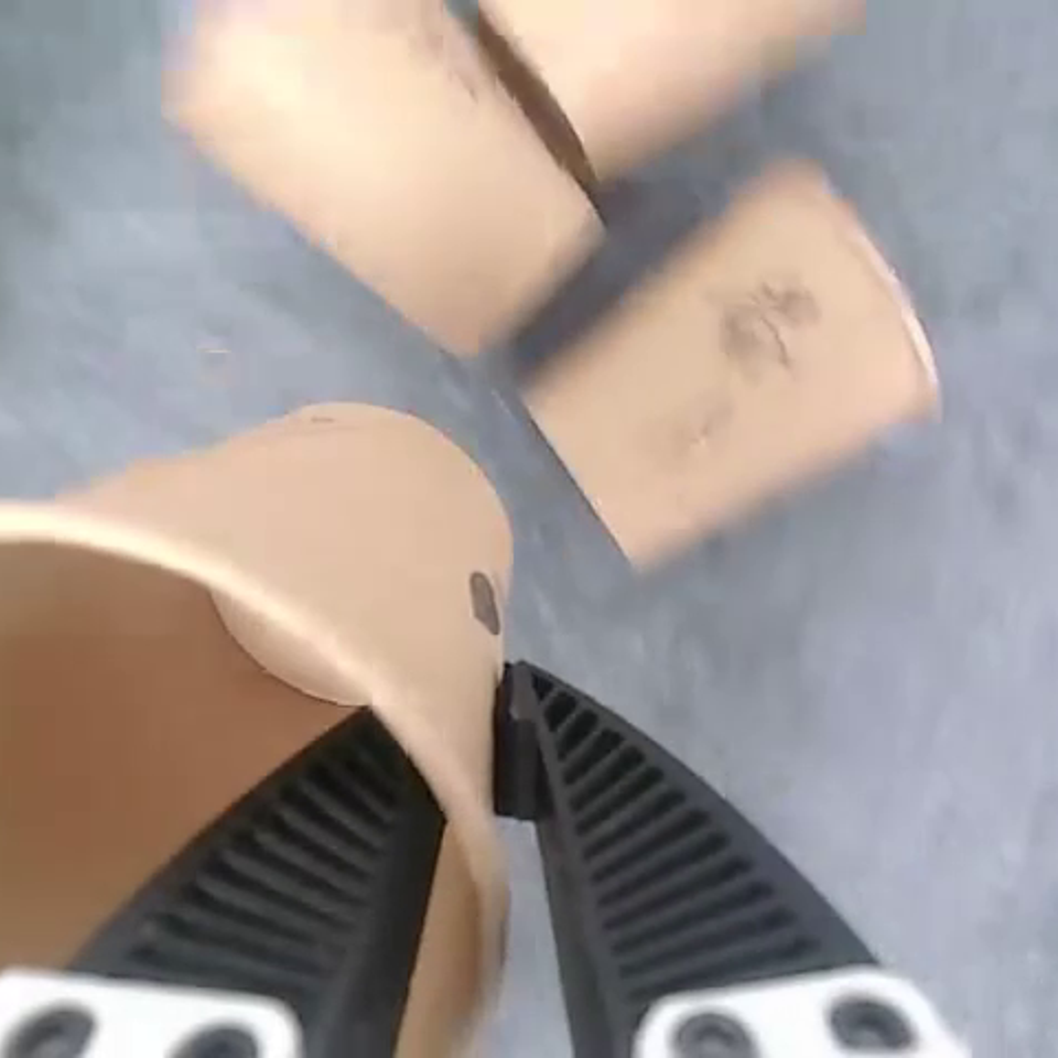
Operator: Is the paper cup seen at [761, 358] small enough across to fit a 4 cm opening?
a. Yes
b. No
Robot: b
